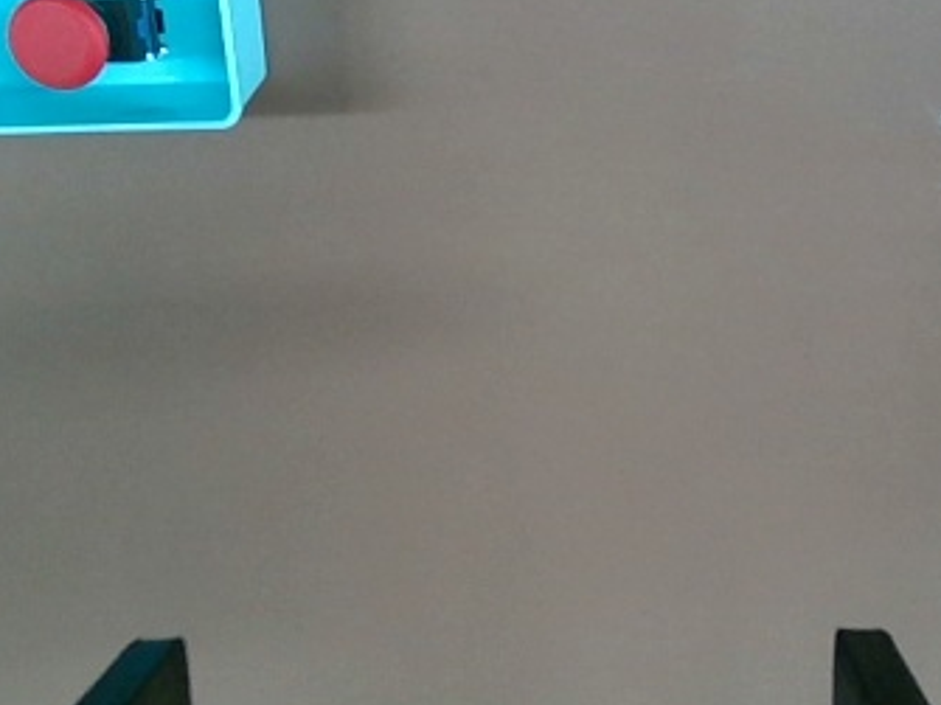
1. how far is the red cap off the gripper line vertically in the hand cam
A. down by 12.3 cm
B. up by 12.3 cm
B. up by 12.3 cm
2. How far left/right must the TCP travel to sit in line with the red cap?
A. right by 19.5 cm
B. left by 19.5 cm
B. left by 19.5 cm
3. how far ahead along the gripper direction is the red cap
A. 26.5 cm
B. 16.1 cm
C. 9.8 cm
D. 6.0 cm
A. 26.5 cm
